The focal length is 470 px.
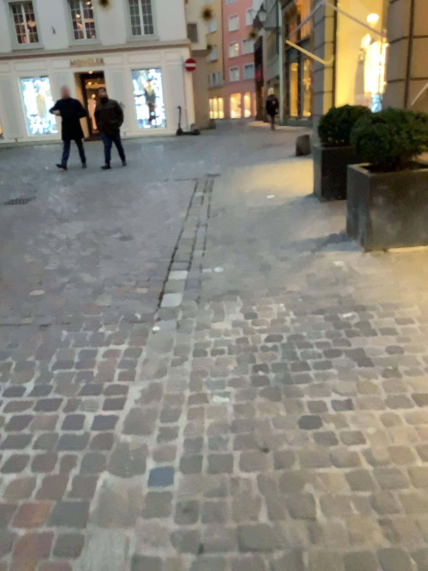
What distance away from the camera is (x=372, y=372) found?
215 cm

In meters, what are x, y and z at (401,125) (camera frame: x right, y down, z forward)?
(1.41, -1.16, 3.52)

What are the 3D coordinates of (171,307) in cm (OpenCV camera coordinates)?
(-27, 19, 304)

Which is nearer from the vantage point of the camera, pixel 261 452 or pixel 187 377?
pixel 261 452

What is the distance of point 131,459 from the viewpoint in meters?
1.75

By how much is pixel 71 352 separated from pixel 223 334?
32.6 inches

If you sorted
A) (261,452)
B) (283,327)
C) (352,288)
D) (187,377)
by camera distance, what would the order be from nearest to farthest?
(261,452) → (187,377) → (283,327) → (352,288)

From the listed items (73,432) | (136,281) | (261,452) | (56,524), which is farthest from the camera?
(136,281)

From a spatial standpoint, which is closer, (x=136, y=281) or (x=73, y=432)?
(x=73, y=432)

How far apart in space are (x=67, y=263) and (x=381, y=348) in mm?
2678

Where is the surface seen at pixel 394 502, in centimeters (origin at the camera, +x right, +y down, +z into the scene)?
(57, 70, 148)

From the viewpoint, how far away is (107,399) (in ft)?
6.95

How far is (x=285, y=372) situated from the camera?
7.27ft

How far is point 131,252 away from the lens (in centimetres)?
417

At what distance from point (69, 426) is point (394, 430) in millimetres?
1293

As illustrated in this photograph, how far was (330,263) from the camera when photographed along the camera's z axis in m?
3.58

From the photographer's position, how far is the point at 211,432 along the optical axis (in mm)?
1854

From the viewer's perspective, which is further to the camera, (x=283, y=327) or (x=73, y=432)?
(x=283, y=327)

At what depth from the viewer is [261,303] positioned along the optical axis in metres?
2.98

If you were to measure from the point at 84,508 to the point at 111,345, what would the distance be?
1120mm

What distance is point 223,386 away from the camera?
7.07 ft

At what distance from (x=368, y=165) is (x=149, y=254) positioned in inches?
76.8

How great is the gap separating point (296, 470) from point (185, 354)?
978 mm
